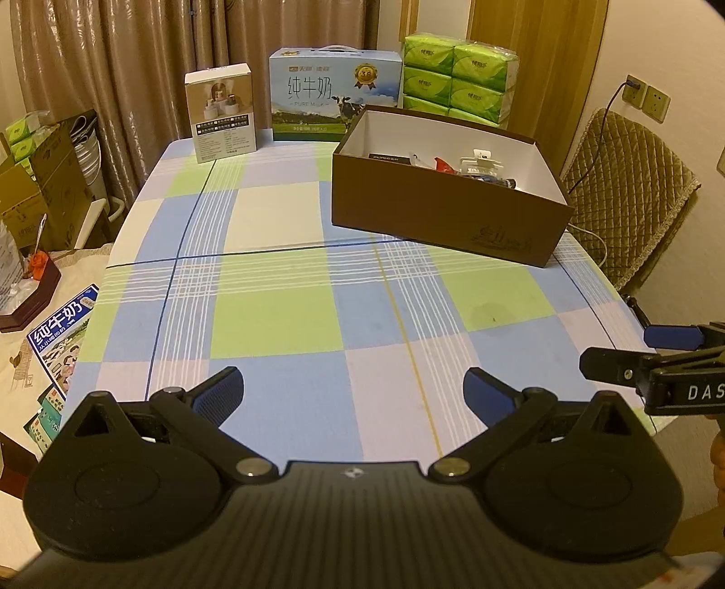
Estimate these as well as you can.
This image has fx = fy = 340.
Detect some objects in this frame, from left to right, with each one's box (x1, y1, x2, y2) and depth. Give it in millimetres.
- white plastic object: [74, 199, 108, 250]; 1096 mm
- white brown product box: [185, 63, 256, 163]; 546 mm
- blue milk carton box: [270, 46, 402, 141]; 621 mm
- brown open box: [332, 106, 573, 266]; 422 mm
- green tissue pack: [403, 67, 452, 106]; 692 mm
- green tissue pack: [403, 33, 460, 75]; 635 mm
- green tissue pack: [403, 95, 449, 116]; 767 mm
- green tissue pack: [448, 108, 508, 128]; 713 mm
- green tissue pack: [450, 78, 513, 123]; 635 mm
- green tissue pack: [452, 43, 519, 92]; 569 mm

